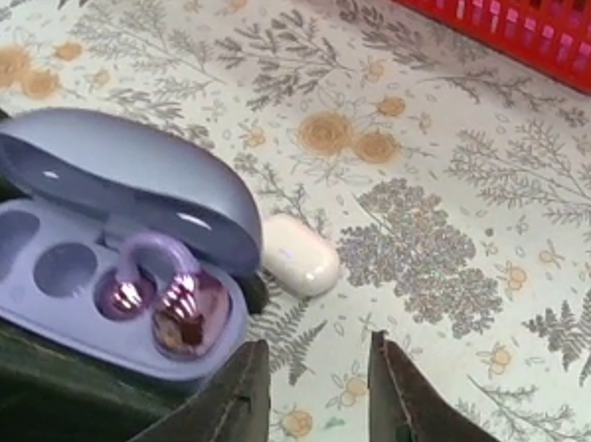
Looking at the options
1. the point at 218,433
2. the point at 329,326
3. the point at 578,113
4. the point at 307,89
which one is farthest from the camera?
the point at 307,89

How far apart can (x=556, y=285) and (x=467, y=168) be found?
4.23 inches

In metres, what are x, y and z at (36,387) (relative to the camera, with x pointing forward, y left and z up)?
(0.160, 0.053, -0.034)

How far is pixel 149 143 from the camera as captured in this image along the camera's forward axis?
0.506 ft

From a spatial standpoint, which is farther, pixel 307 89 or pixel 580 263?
pixel 307 89

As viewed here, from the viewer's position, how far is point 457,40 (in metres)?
0.620

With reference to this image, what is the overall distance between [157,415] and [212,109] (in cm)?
47.5

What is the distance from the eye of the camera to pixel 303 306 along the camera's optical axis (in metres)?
0.522

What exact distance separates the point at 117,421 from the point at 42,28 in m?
0.582

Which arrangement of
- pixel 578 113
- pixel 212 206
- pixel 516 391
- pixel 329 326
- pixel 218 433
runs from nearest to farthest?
pixel 218 433 < pixel 212 206 < pixel 516 391 < pixel 329 326 < pixel 578 113

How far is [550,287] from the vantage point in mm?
508

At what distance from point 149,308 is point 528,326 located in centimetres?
38.9

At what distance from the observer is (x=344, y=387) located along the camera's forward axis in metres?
0.491

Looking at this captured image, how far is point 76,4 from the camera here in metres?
0.687

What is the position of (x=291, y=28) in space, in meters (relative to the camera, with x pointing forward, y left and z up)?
(0.646, 0.003, 0.157)

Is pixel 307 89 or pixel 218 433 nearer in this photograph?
pixel 218 433

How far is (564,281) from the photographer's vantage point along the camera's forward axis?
51.0 centimetres

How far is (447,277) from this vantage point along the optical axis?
1.709 ft

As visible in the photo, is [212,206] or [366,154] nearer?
[212,206]

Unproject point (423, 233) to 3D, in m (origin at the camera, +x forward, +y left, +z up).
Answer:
(0.539, -0.090, -0.009)

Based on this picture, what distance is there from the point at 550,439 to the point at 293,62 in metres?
0.346

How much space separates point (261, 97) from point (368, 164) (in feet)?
0.345

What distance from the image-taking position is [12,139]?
15.8cm
